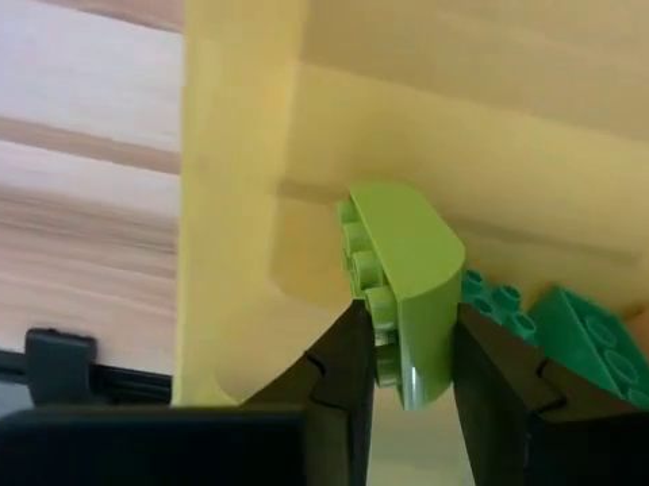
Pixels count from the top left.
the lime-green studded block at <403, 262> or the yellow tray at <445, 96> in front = the lime-green studded block
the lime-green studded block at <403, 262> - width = 1.9 centimetres
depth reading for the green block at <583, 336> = 13.8 centimetres
